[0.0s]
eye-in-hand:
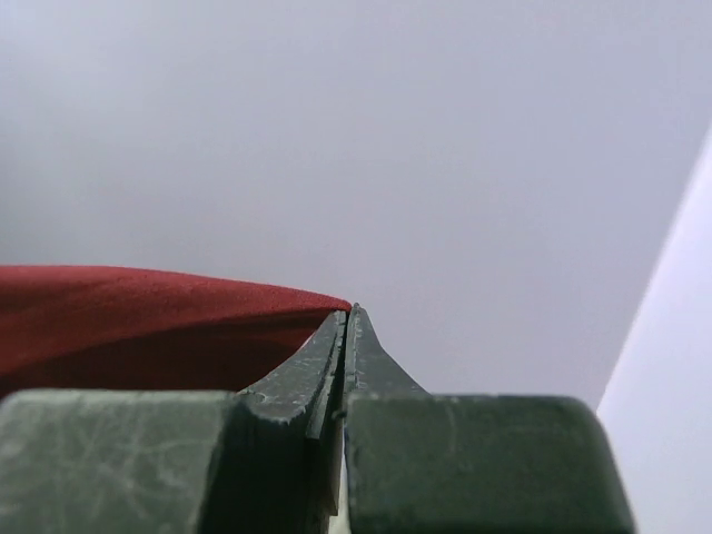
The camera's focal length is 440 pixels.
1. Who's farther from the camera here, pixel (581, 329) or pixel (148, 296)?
pixel (581, 329)
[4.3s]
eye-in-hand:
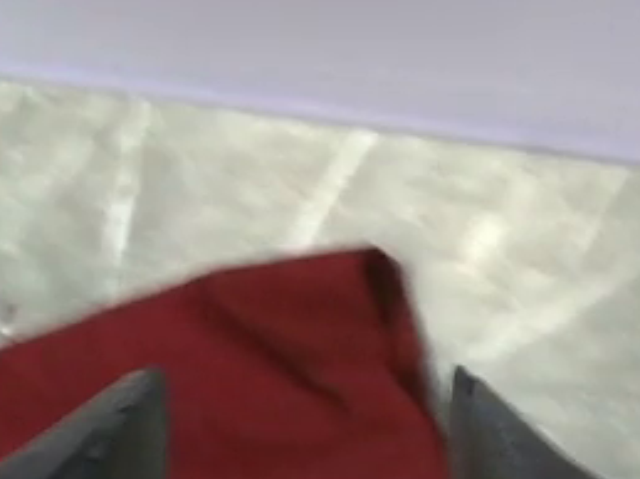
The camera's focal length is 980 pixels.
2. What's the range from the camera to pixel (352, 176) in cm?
31.5
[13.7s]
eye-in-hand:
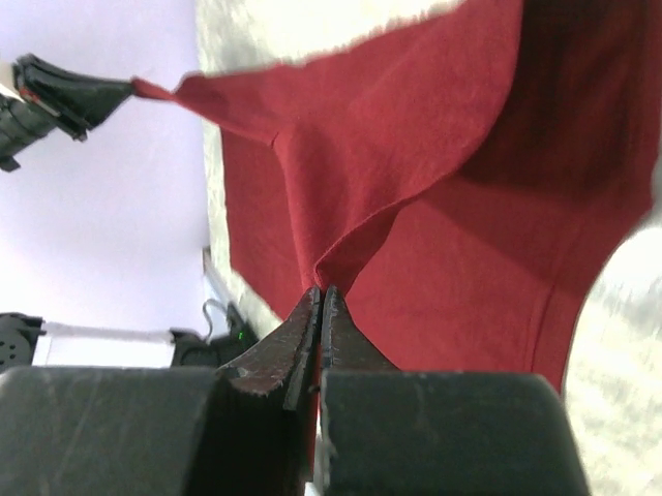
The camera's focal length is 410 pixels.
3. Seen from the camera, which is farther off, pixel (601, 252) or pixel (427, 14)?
pixel (427, 14)
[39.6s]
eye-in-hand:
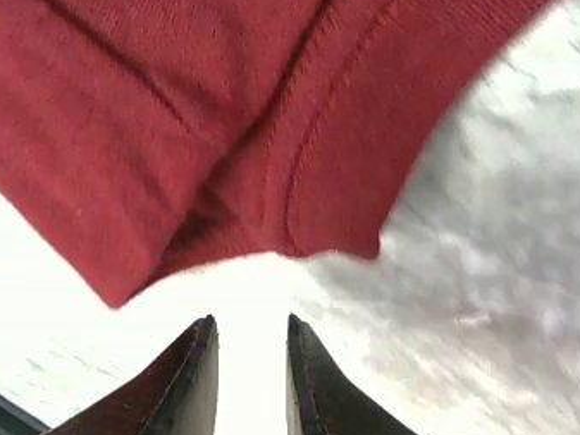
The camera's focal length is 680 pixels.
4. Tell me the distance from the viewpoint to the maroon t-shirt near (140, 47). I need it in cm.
11.8
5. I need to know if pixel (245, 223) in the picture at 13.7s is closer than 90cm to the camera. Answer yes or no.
yes
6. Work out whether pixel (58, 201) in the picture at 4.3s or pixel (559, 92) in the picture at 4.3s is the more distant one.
pixel (58, 201) in the picture at 4.3s
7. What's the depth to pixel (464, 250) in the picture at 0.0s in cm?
63.1
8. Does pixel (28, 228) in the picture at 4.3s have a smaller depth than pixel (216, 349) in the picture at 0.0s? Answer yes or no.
no
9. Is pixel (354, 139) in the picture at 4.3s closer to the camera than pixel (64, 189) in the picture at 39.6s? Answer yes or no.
no
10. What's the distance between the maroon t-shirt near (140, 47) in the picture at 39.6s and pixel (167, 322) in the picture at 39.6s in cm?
11.4
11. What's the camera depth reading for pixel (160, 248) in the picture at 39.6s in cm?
15.0
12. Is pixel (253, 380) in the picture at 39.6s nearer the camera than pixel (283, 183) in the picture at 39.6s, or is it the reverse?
pixel (283, 183) in the picture at 39.6s
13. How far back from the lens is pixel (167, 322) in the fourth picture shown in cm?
21.2
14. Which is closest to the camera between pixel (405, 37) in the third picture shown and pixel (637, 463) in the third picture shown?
pixel (637, 463) in the third picture shown
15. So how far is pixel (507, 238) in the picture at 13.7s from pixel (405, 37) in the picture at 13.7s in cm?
15.8
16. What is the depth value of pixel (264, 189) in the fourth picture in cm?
13.1
